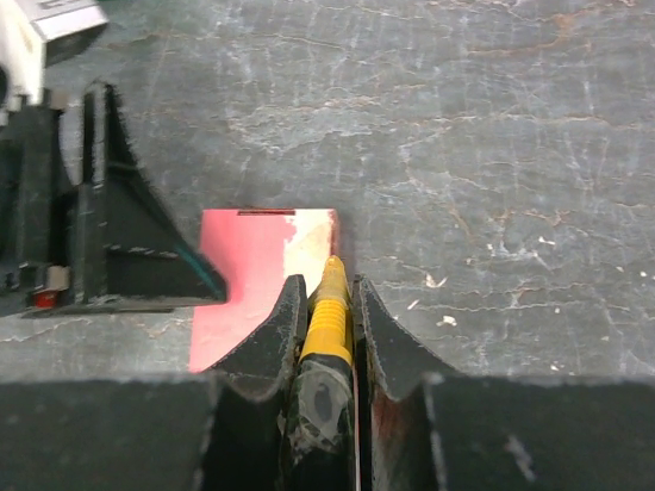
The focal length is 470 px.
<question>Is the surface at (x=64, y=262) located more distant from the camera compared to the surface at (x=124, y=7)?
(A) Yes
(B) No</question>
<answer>(B) No</answer>
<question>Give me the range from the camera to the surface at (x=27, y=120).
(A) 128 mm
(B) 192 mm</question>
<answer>(B) 192 mm</answer>
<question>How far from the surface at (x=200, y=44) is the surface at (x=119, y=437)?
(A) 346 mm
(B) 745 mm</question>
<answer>(A) 346 mm</answer>
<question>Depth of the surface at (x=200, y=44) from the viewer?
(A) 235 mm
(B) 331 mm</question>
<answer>(B) 331 mm</answer>
